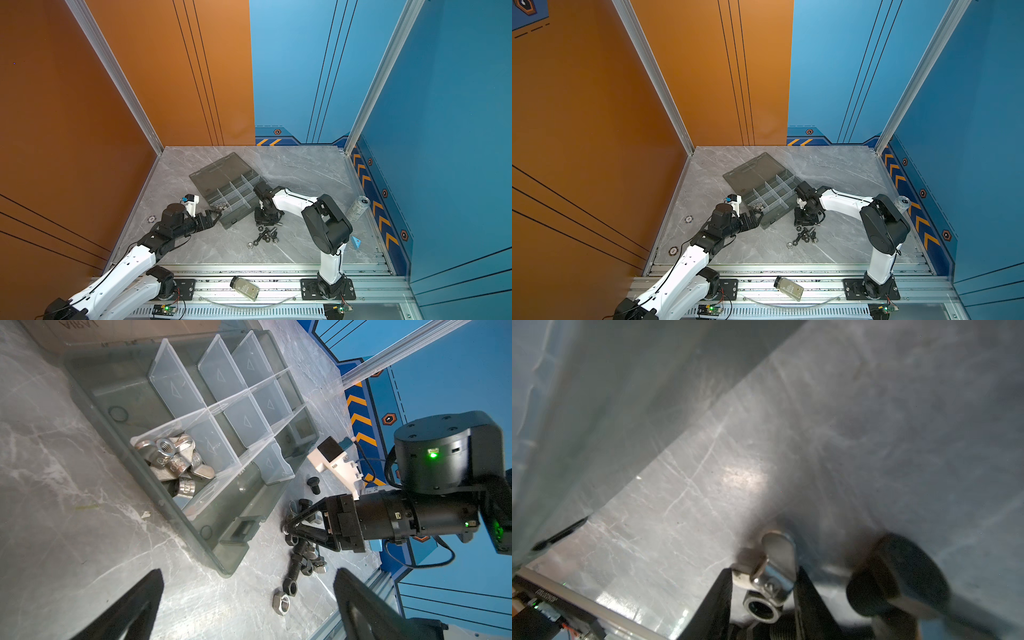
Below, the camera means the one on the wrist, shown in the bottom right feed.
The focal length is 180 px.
Operator: Should the gripper go up or down in the onboard camera view so it's aimed squarely at the silver wing nut at (775, 567)? Answer in JSON.
Robot: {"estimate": "up"}
